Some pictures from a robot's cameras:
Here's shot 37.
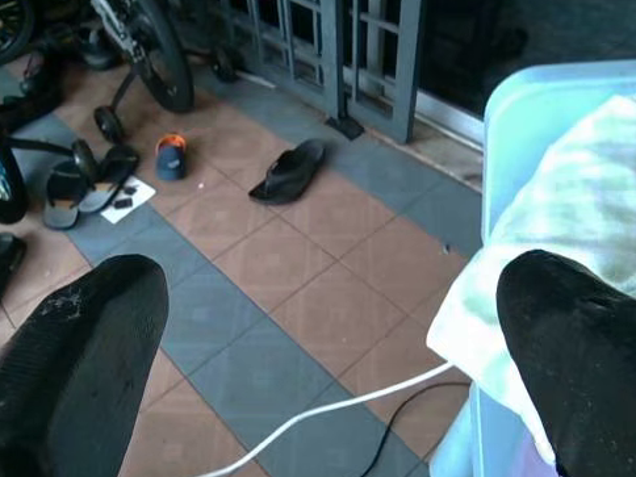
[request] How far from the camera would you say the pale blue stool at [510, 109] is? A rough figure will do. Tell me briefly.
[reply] 36 cm from the camera.
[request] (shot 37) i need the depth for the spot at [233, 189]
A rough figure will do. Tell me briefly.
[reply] Roughly 118 cm.
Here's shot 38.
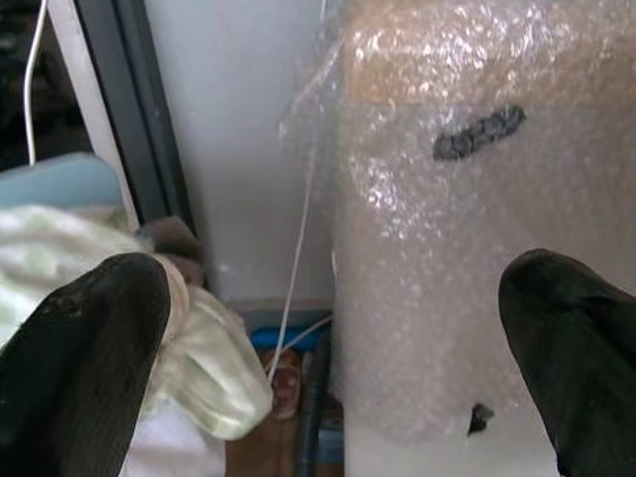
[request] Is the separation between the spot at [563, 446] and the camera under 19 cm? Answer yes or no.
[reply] Yes.
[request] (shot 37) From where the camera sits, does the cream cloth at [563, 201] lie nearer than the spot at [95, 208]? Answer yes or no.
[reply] Yes.
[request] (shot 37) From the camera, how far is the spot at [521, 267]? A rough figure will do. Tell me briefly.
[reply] Roughly 10 cm from the viewpoint.
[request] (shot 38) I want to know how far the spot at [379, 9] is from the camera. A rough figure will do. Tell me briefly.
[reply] 29 cm, roughly.
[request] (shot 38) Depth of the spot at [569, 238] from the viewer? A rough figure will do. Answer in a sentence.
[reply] The camera is 32 cm from the spot at [569, 238].
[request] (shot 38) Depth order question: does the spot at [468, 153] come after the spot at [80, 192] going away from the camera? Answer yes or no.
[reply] No.
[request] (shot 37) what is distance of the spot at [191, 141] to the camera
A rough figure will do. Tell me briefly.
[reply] About 129 cm from the camera.
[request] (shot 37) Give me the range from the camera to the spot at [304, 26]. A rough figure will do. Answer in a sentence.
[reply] It's roughly 126 cm from the lens.
